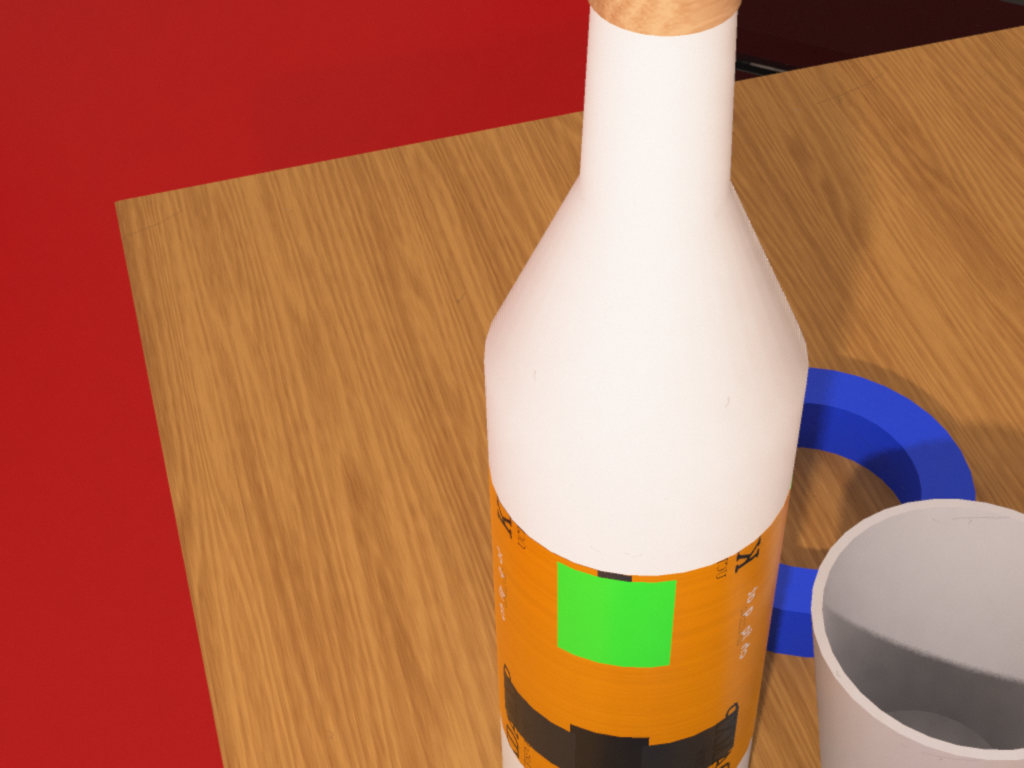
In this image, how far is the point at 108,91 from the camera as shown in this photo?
1.984m

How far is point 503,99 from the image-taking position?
1957 millimetres

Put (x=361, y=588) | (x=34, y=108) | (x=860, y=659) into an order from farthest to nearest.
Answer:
1. (x=34, y=108)
2. (x=361, y=588)
3. (x=860, y=659)

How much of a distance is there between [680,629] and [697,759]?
0.214ft

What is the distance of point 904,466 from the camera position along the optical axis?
58.8 cm

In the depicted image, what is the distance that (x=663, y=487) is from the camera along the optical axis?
36.8cm

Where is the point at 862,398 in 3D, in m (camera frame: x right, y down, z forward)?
(0.127, 0.005, 0.602)

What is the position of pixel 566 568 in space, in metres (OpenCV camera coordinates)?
(0.013, 0.044, 0.397)

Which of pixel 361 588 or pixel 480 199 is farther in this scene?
pixel 480 199

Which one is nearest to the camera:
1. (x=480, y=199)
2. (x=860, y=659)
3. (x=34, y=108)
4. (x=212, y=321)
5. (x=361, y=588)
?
(x=860, y=659)

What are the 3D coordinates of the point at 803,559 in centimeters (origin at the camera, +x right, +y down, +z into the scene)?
(10.2, 6.1, 58.2)

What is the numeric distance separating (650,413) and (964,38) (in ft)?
1.669

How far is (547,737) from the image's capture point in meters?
0.456

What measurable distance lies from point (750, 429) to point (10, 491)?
1292mm

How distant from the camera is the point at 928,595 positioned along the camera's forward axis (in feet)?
1.650

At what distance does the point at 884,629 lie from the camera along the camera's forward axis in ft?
1.668

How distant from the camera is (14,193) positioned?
1.853 m

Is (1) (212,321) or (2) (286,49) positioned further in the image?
(2) (286,49)

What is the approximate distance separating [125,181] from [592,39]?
1612mm

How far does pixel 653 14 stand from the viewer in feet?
1.010

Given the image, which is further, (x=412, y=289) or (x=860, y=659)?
(x=412, y=289)

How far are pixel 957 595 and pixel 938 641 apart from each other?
0.020 m

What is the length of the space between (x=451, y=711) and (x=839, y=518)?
0.158 m
